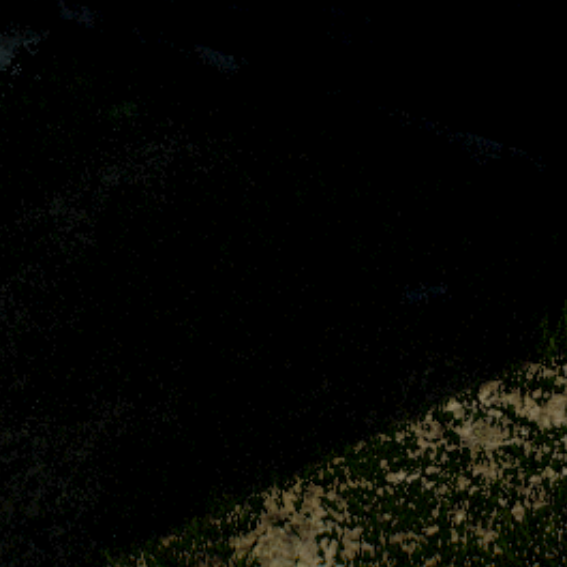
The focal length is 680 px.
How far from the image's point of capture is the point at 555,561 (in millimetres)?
5333

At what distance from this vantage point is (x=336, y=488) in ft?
19.9

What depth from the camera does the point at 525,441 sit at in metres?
6.20

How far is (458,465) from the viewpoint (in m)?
5.99

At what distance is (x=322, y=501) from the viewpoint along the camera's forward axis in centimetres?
592

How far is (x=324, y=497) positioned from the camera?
600 centimetres

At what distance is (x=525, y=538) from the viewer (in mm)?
5573
